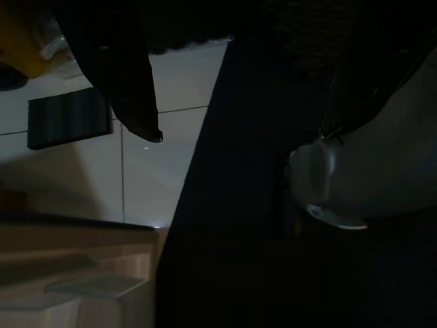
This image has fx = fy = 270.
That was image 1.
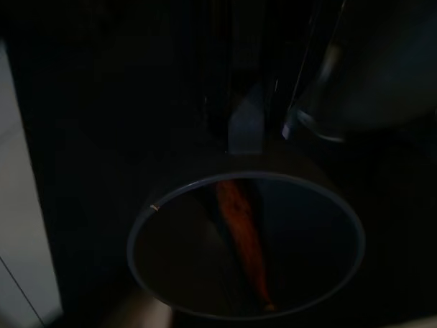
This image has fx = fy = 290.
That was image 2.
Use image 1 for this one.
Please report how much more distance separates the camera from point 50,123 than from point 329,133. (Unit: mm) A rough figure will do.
Roughly 649 millimetres.
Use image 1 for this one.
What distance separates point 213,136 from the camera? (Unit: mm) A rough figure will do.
Roughly 651 millimetres.
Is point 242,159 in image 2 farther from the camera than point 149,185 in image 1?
No.
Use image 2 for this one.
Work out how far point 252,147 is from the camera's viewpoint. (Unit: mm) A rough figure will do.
Roughly 84 millimetres.
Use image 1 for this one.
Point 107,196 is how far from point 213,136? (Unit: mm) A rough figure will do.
Roughly 317 millimetres.
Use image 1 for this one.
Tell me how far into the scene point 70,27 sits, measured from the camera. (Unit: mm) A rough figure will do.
Roughly 61 millimetres.
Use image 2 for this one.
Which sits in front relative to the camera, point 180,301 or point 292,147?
Point 292,147.
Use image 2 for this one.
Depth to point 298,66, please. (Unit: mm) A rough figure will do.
Roughly 75 millimetres.
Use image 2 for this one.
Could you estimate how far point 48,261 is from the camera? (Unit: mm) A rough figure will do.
Roughly 689 millimetres.
